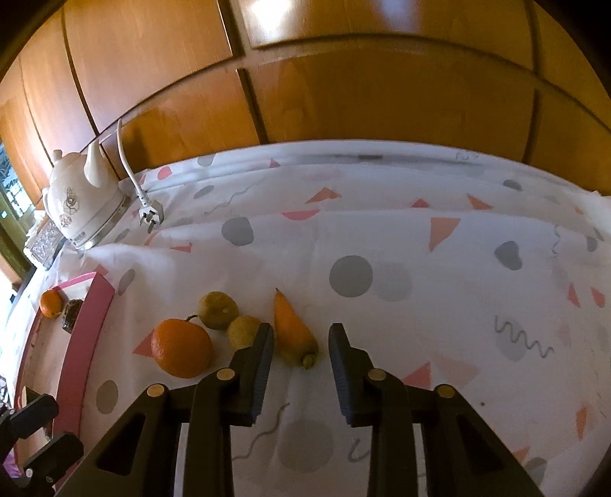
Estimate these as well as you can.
For the surface at 207,87 and the surface at 111,305, whose distance to the camera is larger? Tell me briefly.
Answer: The surface at 207,87, I'd say.
Measure the straight-line distance from the surface at 111,305 to the surface at 272,159. Give it in meters. Tell me briefly.
Answer: I get 0.259 m.
Report the depth value at the surface at 148,117. Give it in meters. Tell me briefly.
Answer: The depth is 0.273 m.
